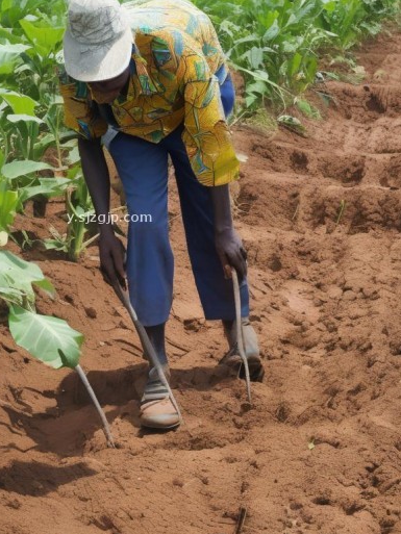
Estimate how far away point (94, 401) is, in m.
3.330
